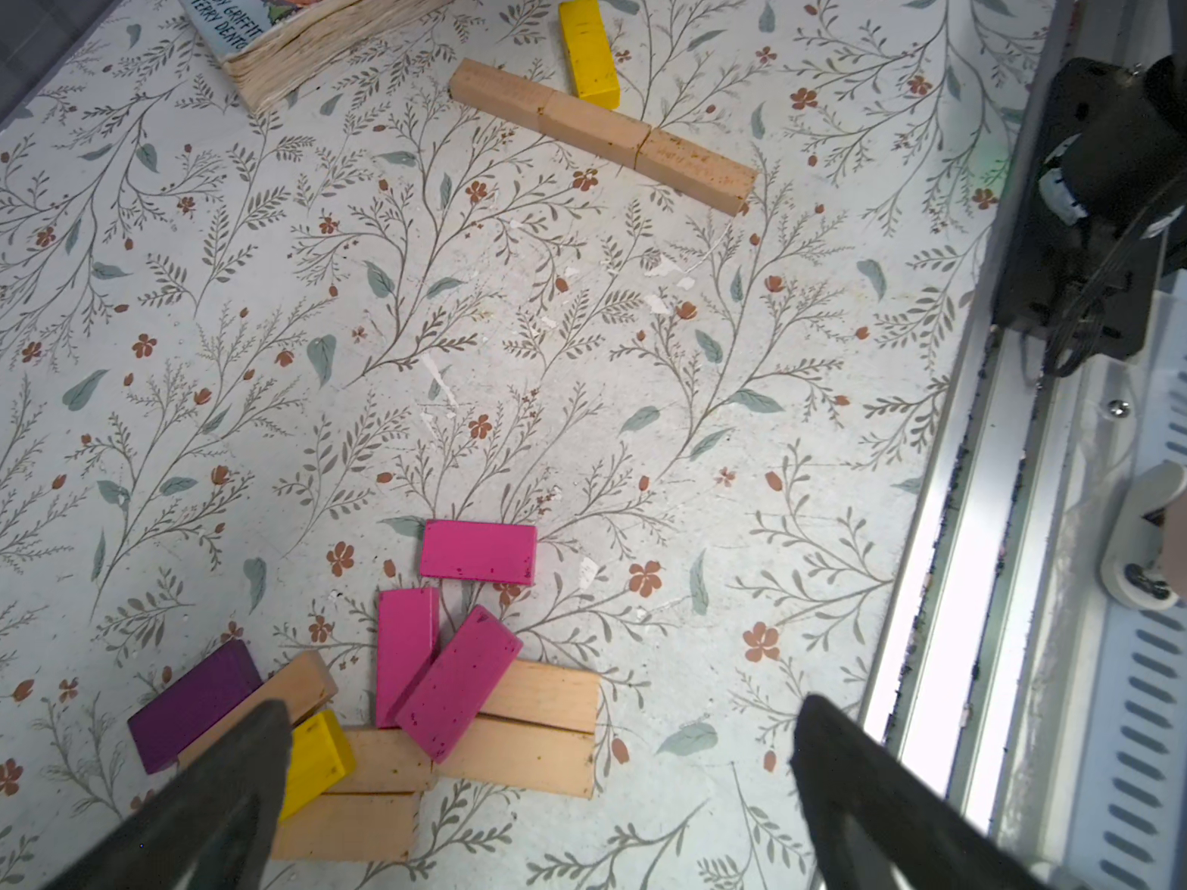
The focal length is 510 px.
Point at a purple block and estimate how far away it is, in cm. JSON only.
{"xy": [167, 724], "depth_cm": 25.4}
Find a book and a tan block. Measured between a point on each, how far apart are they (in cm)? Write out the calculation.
Book: at (273, 30), depth ~ 36.0 cm
Tan block: at (677, 163), depth ~ 32.9 cm
Offset in the image plane ~ 29.5 cm
Depth offset = 36.0 - 32.9 = 3.1 cm
Distance = sqrt(offset in the image plane**2 + depth offset**2) = sqrt(29.5**2 + 3.1**2) = 29.7 cm
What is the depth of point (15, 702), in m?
0.276
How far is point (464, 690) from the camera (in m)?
0.233
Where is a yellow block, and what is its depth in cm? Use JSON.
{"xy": [591, 59], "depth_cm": 36.1}
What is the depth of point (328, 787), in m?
0.228
